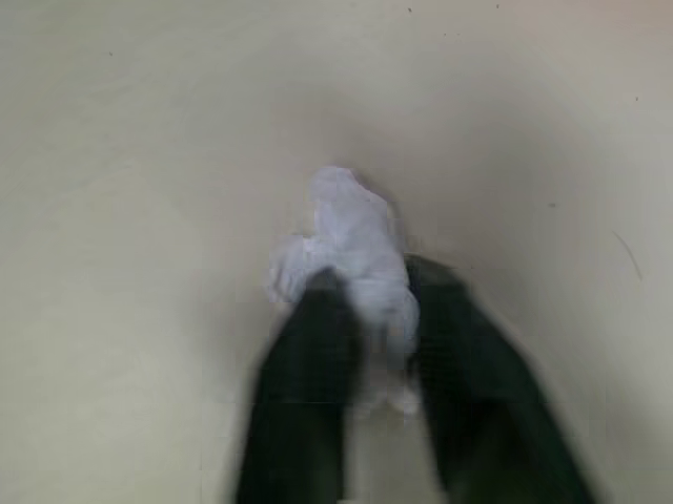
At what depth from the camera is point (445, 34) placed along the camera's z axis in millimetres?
129

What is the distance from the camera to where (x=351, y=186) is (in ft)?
0.36

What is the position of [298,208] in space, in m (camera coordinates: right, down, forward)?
(-0.009, -0.011, 0.109)

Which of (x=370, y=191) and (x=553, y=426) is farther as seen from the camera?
(x=370, y=191)

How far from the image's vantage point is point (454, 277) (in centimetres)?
8.1

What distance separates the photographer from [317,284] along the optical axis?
0.08m

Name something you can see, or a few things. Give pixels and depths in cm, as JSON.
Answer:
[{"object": "small white crumpled wad", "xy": [352, 247], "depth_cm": 8.8}]

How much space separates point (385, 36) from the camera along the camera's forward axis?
127mm

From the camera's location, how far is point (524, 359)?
68 mm

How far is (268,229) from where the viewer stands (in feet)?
0.36

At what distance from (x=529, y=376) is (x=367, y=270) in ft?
0.11

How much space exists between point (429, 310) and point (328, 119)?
0.221 ft

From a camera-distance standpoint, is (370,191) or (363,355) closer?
(363,355)

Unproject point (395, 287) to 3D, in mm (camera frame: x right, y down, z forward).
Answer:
(13, 7, 82)

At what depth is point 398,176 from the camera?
11.4cm

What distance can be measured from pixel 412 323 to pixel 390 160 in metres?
0.05

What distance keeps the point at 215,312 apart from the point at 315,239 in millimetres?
33
